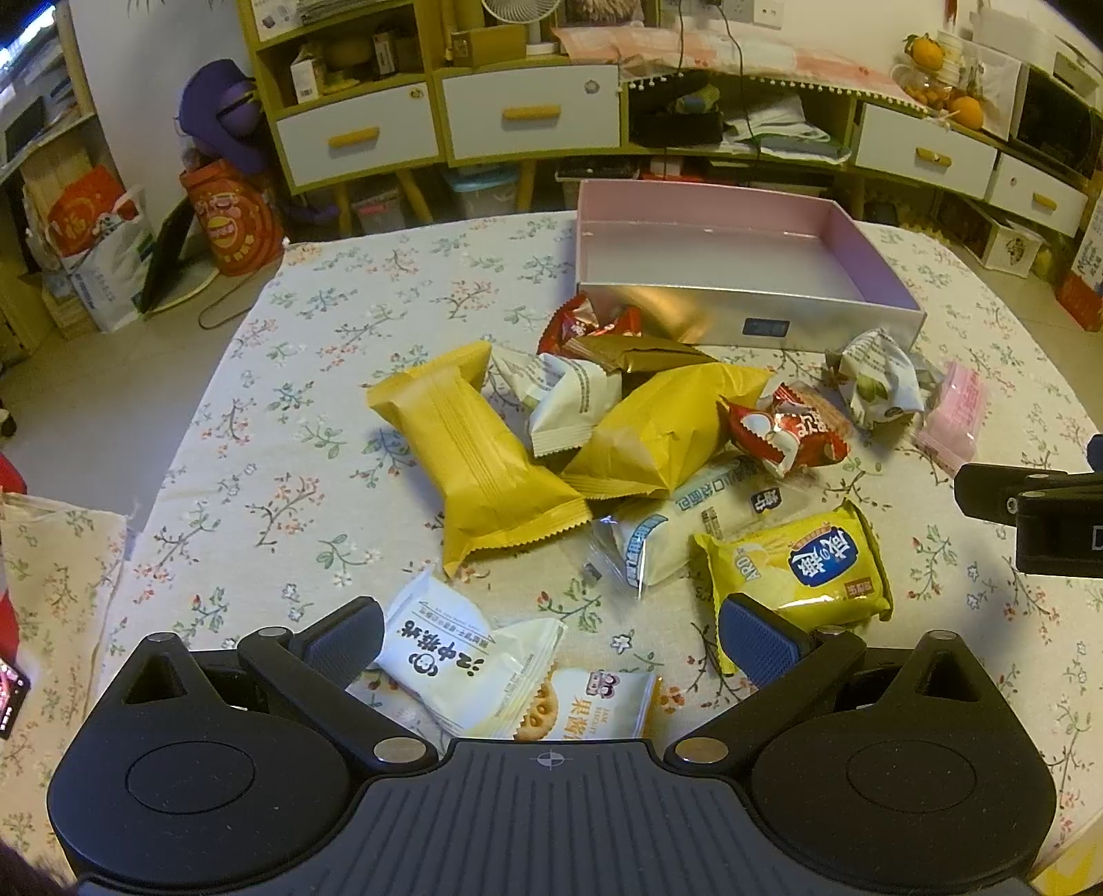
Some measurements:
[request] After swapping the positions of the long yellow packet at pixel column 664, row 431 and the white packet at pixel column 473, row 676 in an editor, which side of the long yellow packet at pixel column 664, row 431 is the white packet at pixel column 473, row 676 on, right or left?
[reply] Right.
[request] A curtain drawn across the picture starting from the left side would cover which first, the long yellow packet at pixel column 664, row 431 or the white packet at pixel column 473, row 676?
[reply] The white packet.
